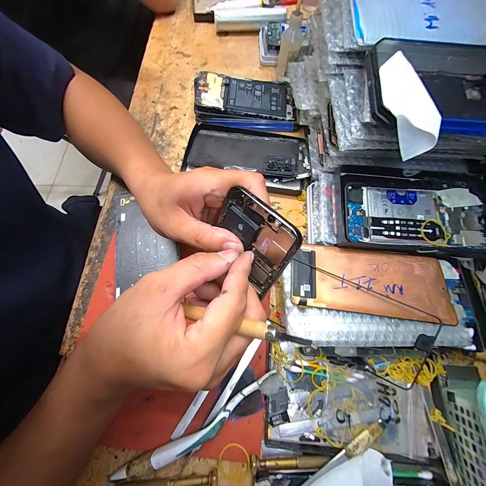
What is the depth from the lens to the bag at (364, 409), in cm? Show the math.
Edge pixels: (320, 422), (435, 441)
Actual size parallel to the image plane: about 11.4 cm
Size in pixels = sqrt((435 - 320)^2 + (441 - 422)^2) = 117 px
Focal length: about 220 px
Distance = focal length * actual size / size in pixels = 220 * 11.4 / 117 = 21.4 cm
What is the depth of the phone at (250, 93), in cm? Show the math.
Edge pixels: (194, 93), (292, 98)
Actual size parallel to the image plane: about 16.0 cm
Size in pixels = sqrt((292 - 194)^2 + (98 - 93)^2) = 98 px
Distance = focal length * actual size / size in pixels = 220 * 16.0 / 98 = 35.9 cm
